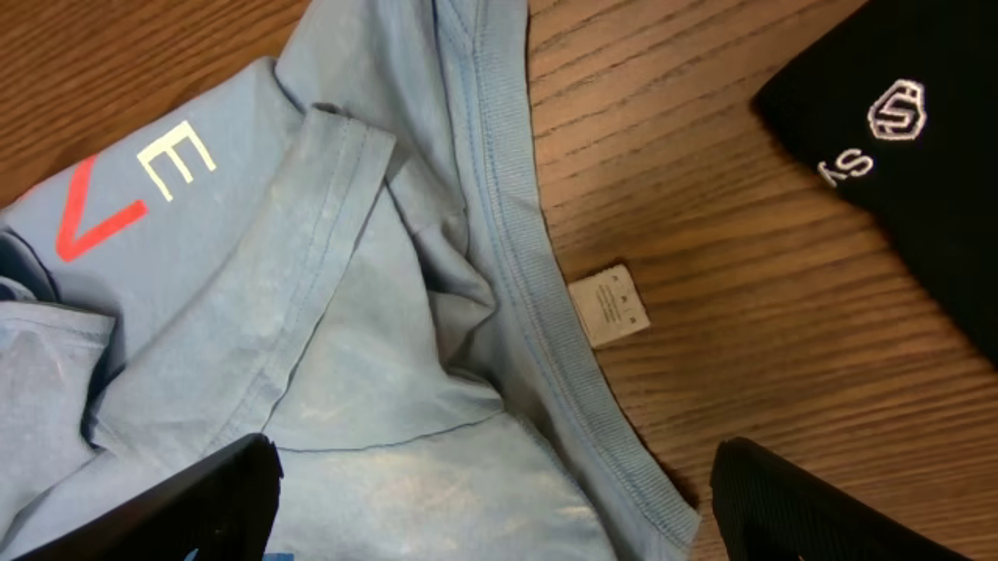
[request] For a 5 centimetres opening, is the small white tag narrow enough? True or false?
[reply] True.
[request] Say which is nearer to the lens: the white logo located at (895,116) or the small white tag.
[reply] The white logo is nearer the lens.
